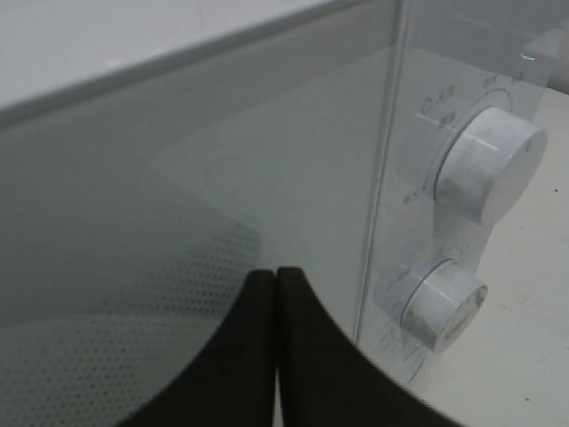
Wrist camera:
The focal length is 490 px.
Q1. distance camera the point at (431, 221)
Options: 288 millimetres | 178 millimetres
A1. 178 millimetres

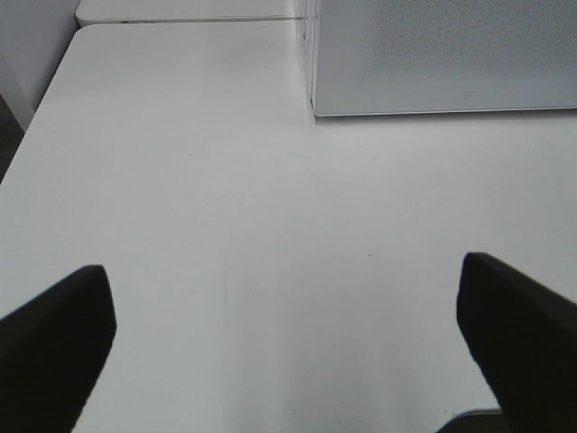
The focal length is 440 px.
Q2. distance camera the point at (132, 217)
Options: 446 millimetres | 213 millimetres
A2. 446 millimetres

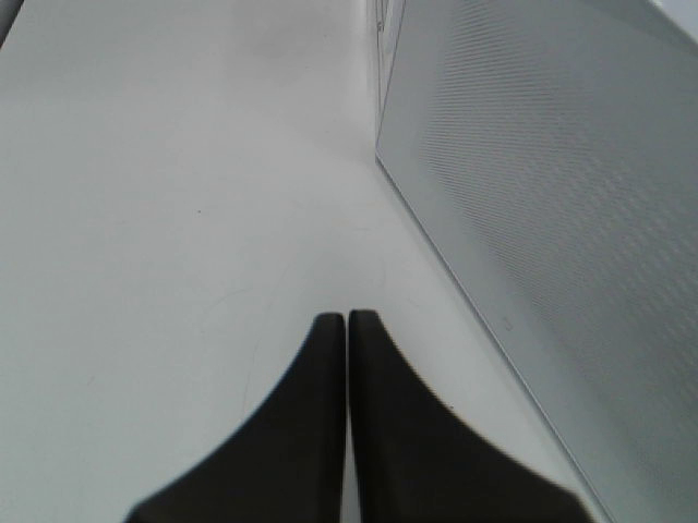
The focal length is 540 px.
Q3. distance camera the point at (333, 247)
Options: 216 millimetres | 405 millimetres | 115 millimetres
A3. 405 millimetres

